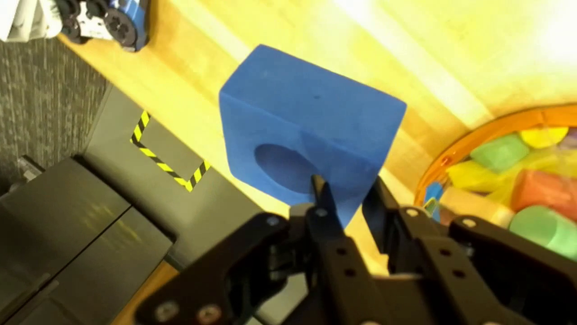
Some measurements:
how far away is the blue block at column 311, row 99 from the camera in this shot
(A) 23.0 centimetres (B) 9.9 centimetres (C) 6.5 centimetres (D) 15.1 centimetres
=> (D) 15.1 centimetres
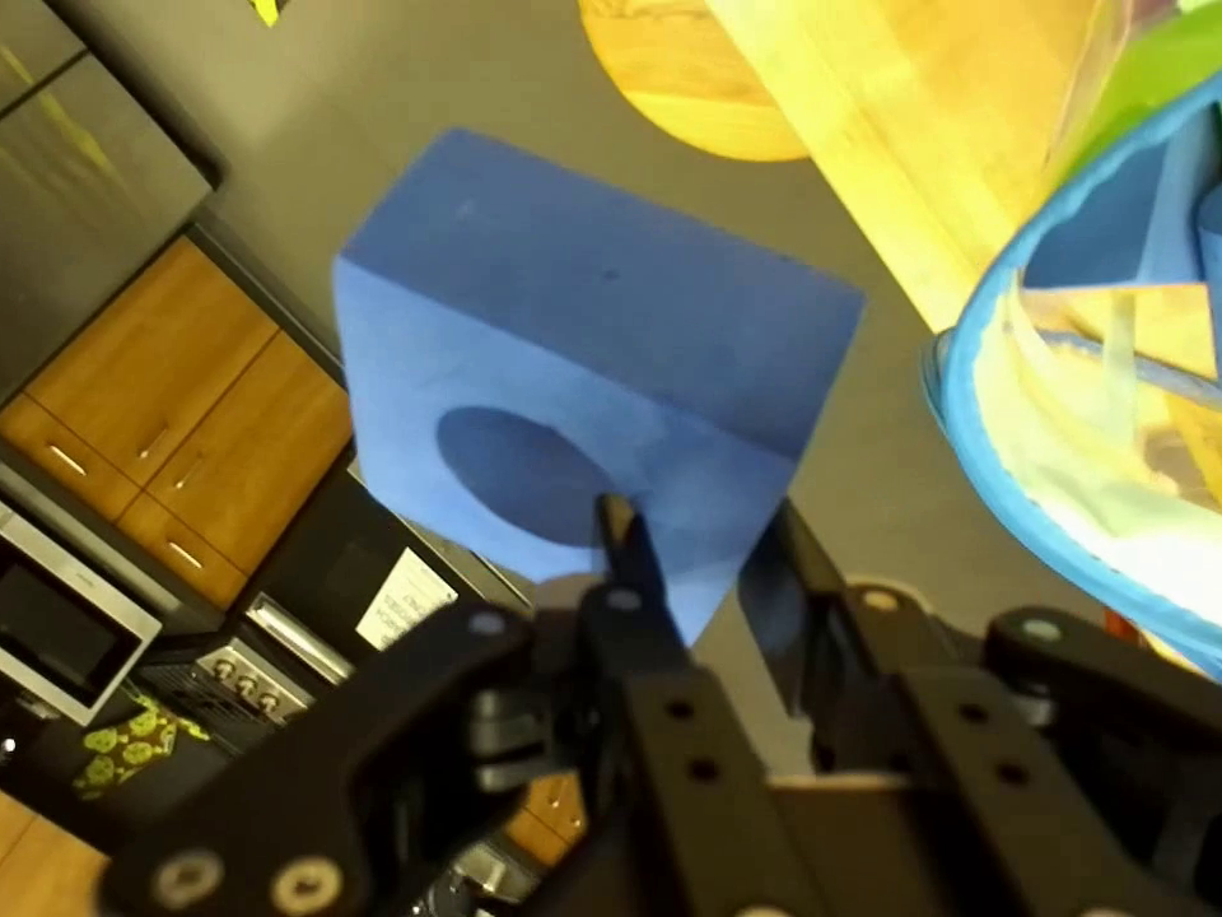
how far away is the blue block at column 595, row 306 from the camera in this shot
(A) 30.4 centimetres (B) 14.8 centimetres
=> (B) 14.8 centimetres
